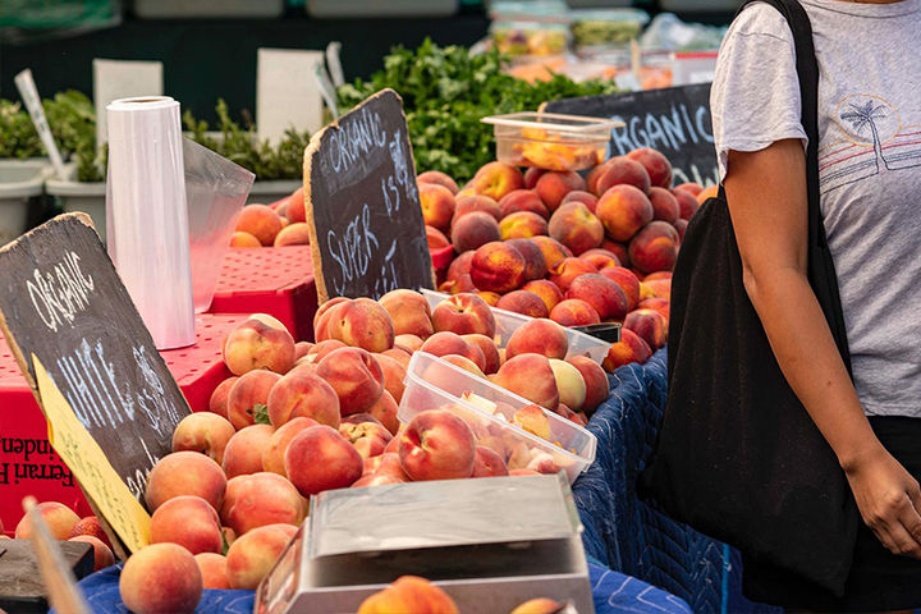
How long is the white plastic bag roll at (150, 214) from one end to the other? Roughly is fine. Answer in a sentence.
That's around 1 ft.
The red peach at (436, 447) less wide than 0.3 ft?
Yes.
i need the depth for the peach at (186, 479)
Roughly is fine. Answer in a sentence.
The peach at (186, 479) sits about 5 ft away.
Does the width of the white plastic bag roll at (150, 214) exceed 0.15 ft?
Yes.
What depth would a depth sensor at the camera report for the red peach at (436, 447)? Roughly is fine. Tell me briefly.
5 ft from the camera.
